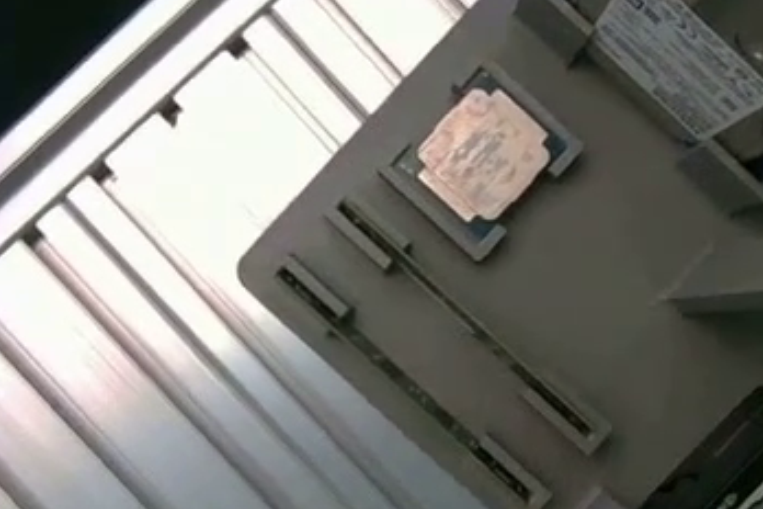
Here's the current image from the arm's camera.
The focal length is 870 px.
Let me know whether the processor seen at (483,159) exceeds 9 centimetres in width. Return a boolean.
False
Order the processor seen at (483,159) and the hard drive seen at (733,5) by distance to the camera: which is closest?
hard drive
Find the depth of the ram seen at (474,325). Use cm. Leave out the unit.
35.0
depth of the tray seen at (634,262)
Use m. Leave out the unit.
0.363
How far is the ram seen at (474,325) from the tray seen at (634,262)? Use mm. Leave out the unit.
74
